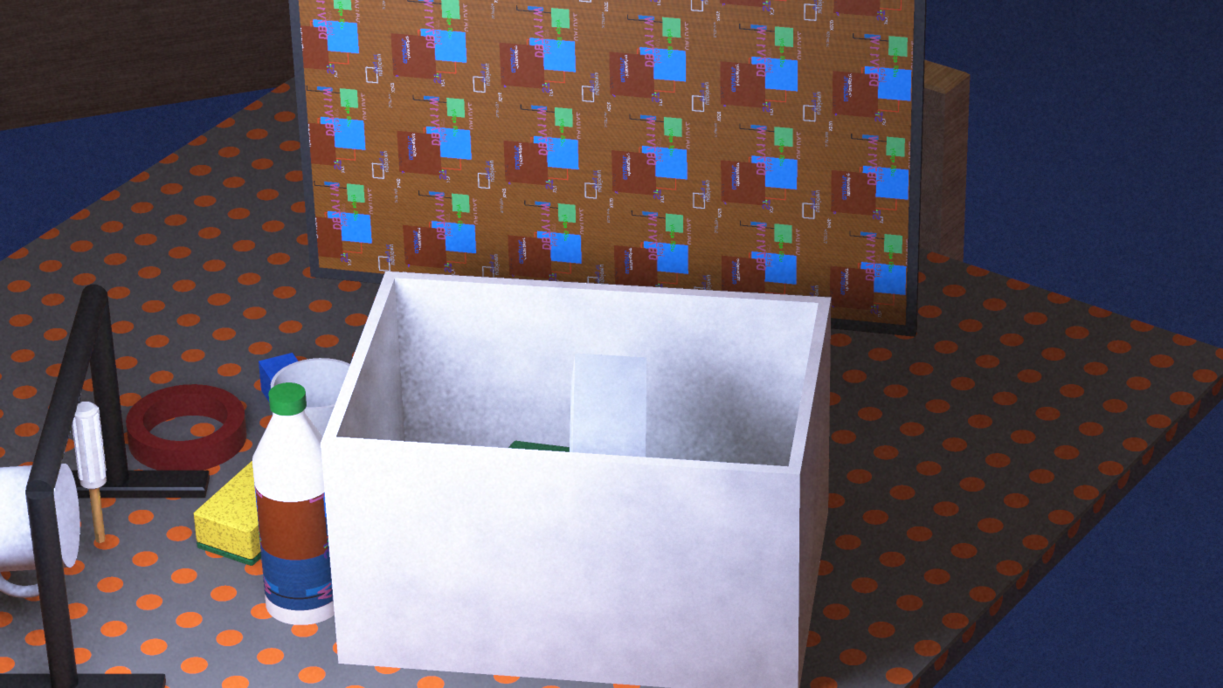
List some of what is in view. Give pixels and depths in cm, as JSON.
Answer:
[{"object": "monitor", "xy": [619, 144], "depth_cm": 306.5}, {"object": "bottle", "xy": [293, 512], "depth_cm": 293.2}]

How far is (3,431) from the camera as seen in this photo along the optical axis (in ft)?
10.653

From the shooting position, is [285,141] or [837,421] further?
[285,141]

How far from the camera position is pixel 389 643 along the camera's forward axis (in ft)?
9.613

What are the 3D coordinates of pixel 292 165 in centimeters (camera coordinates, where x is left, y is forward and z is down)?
(32.5, 364.2, -18.2)

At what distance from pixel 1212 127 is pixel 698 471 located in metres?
2.799

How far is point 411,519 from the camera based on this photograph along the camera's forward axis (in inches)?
112.53

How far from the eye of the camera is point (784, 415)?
3055 mm

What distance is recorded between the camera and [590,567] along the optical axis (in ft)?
9.376

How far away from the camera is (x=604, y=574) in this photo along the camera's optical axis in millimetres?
2860

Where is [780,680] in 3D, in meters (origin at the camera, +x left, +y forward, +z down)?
(-0.137, 2.892, 0.272)

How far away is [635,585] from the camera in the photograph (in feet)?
9.388

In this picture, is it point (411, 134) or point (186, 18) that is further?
point (186, 18)

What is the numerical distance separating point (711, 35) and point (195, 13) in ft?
8.579

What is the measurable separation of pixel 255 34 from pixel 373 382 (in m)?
2.638

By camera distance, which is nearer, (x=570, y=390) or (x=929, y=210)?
(x=570, y=390)

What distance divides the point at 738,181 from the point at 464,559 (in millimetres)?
429

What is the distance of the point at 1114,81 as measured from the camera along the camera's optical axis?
18.218 ft
